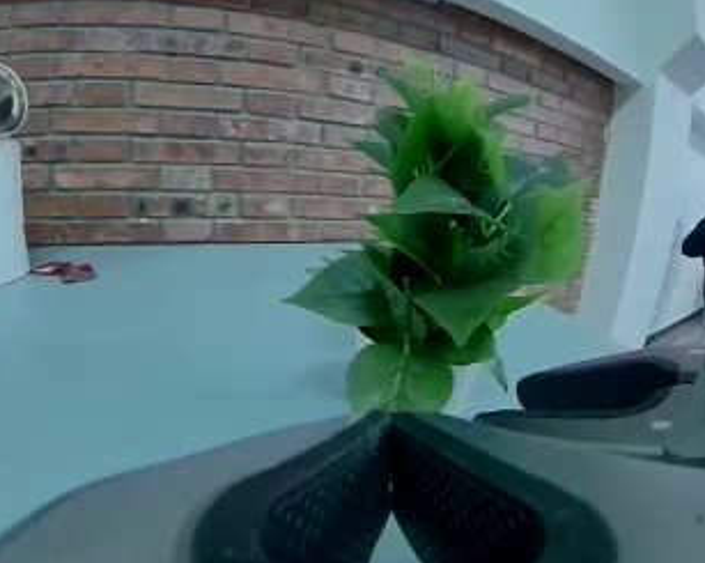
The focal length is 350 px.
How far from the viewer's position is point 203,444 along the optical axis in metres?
0.24

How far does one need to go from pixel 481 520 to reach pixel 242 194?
771 mm

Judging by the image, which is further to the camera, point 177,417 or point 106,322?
point 106,322

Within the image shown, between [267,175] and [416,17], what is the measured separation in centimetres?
55.5

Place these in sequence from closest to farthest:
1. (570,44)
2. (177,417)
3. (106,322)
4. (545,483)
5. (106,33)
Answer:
(545,483), (177,417), (106,322), (106,33), (570,44)

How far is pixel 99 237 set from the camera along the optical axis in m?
0.66

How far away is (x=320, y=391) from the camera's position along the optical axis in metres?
0.32

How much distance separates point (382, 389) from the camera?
0.19 meters

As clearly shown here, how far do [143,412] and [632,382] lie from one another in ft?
1.12

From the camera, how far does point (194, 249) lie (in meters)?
0.70

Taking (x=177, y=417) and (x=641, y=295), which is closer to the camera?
(x=177, y=417)

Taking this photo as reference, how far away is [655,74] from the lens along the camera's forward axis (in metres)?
0.87

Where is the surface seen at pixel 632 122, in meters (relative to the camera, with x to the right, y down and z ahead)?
(1.074, -0.596, 1.005)

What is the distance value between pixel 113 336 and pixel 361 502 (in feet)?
1.26

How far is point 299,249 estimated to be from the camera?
2.513 feet

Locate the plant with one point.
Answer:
[444, 240]

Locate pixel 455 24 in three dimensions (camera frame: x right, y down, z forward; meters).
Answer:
(0.270, -0.691, 0.760)

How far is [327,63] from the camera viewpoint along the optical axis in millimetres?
702
